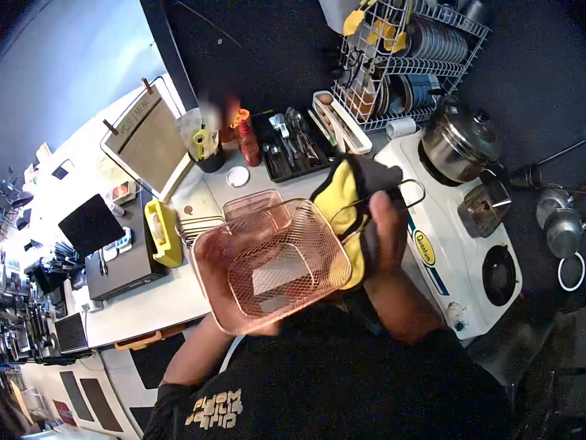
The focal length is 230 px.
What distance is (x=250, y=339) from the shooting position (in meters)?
0.272

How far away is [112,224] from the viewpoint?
0.481 m

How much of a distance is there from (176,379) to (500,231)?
3.369 ft

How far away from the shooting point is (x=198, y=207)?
0.687 m

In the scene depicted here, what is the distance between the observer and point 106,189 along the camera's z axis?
22.84 inches

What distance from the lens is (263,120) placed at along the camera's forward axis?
78.5 cm

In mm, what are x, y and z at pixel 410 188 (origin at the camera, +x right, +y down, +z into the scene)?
(366, -102, 634)

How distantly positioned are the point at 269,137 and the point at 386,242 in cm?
66.5

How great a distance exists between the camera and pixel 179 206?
69.4 cm

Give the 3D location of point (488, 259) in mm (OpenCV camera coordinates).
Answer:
(658, 125, 537)

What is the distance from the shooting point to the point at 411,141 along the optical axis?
2.157 feet

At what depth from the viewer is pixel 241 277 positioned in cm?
25.9

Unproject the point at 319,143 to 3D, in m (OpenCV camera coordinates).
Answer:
(0.093, -0.270, 0.764)

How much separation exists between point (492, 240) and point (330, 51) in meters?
1.040

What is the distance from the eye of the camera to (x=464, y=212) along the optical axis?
0.550 m
